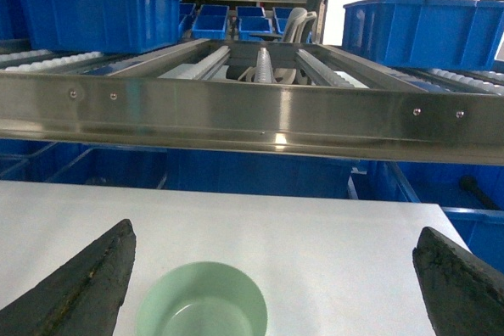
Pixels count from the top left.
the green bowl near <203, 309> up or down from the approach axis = down
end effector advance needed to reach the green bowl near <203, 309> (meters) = 0.158
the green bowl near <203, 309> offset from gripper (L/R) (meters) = left: 0.056
